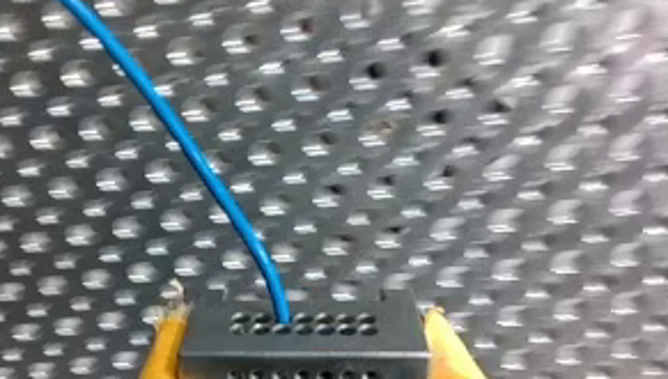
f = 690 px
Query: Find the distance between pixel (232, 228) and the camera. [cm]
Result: 26.1
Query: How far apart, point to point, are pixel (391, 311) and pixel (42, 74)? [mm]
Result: 179
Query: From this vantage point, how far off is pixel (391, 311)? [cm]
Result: 12.2
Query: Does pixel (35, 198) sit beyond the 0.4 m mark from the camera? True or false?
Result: false
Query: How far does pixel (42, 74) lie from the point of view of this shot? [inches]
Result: 9.6
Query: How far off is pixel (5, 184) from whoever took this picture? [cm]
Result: 26.3
